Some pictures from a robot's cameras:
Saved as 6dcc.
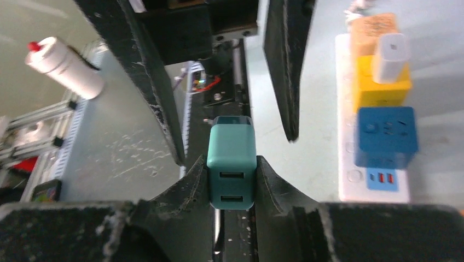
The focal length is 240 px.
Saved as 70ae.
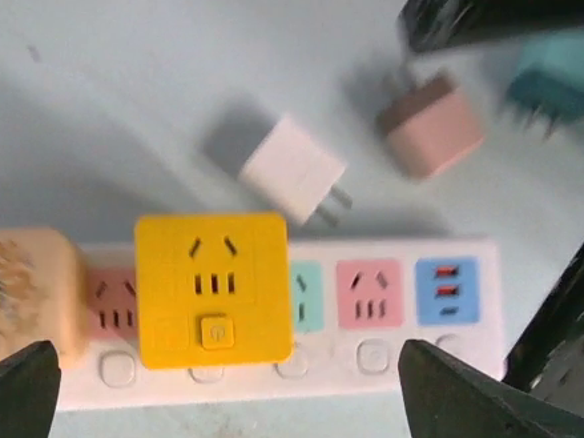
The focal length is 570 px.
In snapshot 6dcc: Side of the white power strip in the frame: right.
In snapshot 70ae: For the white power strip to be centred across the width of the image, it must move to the left.
